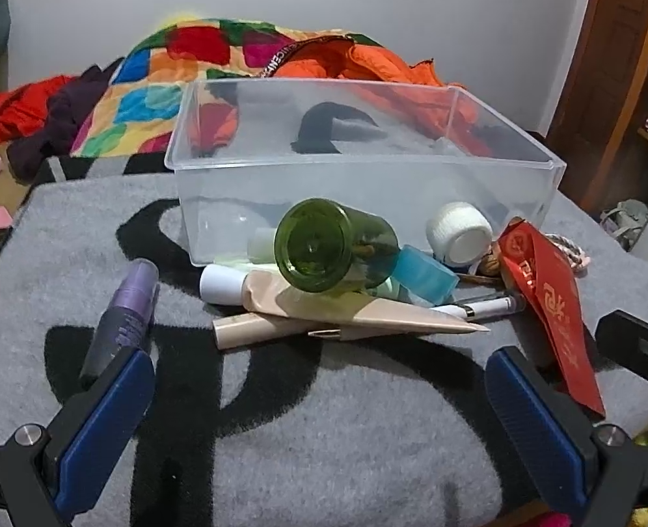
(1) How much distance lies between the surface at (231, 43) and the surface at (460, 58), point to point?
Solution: 1538 mm
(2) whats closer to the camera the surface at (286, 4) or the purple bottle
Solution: the purple bottle
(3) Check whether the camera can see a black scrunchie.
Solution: nope
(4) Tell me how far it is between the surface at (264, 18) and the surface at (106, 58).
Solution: 761 mm
